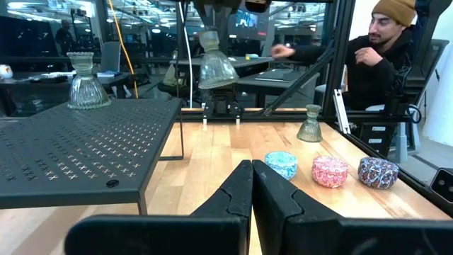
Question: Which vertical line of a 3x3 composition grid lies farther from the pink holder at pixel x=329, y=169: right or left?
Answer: left

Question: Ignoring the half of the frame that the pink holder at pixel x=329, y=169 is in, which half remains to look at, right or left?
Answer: left

